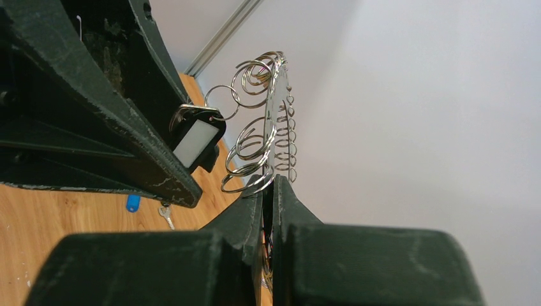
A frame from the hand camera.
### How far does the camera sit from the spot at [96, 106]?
3.5 inches

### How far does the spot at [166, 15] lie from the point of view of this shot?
29.0 inches

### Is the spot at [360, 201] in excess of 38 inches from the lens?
No

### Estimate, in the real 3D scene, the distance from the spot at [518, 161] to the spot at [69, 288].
25.6 inches

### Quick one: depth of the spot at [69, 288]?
1.2 inches

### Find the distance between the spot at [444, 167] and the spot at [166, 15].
30.3 inches

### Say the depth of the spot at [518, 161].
18.9 inches

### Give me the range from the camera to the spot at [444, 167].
21.4 inches

